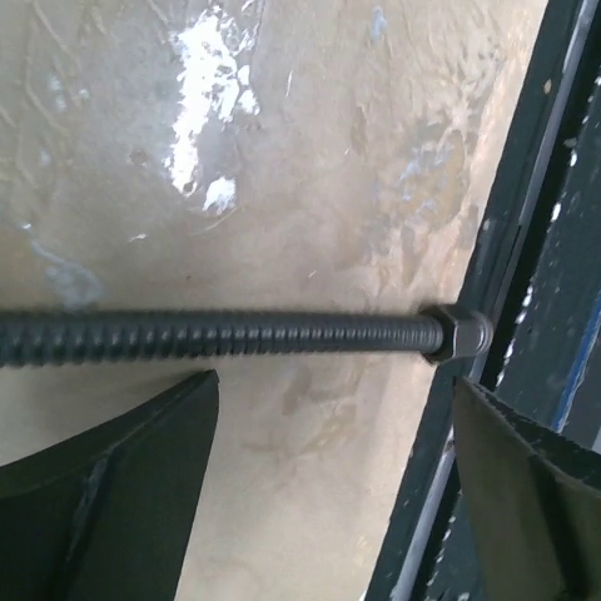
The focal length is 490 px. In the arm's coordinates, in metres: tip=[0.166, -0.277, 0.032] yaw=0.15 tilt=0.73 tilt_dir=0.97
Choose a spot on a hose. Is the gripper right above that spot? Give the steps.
Hose: pixel (203, 336)
Where the gripper would land: (298, 355)
Offset right in the image ≈ -0.034 m
Offset up in the image ≈ 0.018 m
Image right, in the arm's axes = (cos(yaw), sin(yaw)) = (cos(0.15), sin(0.15)) = (0.989, 0.149)
Image up, in the arm's axes = (-sin(yaw), cos(yaw)) = (-0.149, 0.989)
Move = offset right × image right + offset up × image up = -0.034 × (0.989, 0.149) + 0.018 × (-0.149, 0.989) = (-0.036, 0.013) m
New position = tip + move = (0.166, -0.277) + (-0.036, 0.013) = (0.130, -0.264) m
Length of the move = √((-0.036)² + 0.013²) = 0.038 m
Lined up (within 0.02 m)? 0.038 ≥ 0.02, so no
